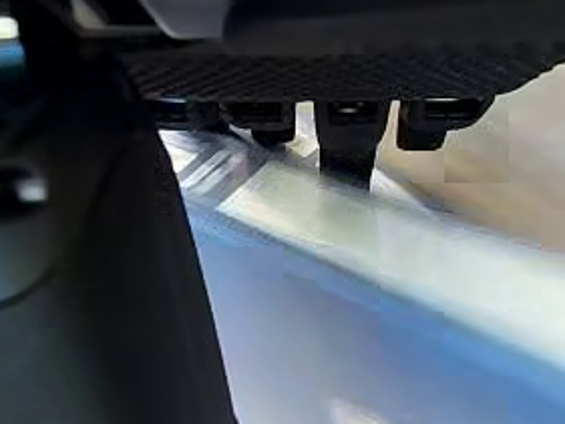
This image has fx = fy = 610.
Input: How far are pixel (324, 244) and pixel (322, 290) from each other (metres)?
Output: 0.009 m
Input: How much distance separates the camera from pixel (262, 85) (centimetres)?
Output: 7.3 cm
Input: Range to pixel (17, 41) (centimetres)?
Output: 5.2 cm
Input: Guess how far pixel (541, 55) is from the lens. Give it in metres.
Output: 0.064 m
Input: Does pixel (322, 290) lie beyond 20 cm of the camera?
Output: no
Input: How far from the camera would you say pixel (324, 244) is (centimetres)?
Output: 10.5 cm
